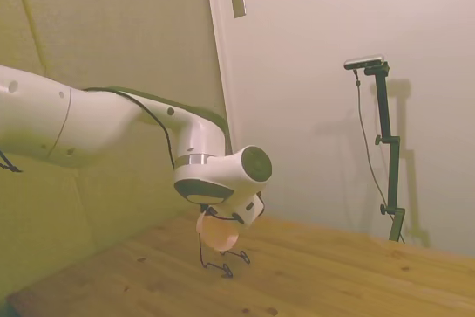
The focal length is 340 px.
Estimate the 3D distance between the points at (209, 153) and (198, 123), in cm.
6.2
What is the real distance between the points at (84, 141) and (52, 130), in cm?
4.0
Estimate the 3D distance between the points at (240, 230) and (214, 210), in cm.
8.5
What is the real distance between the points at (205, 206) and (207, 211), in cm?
1.9
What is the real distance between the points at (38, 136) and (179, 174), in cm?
23.7
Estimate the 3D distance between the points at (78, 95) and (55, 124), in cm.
5.5
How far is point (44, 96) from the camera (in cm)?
41.8
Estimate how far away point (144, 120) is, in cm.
59.4
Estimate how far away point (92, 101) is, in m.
0.469
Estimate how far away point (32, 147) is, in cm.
42.4
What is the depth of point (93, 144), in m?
0.461
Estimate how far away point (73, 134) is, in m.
0.440
